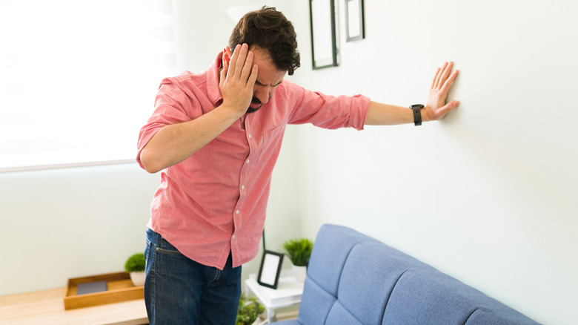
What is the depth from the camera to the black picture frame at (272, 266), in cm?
252.1
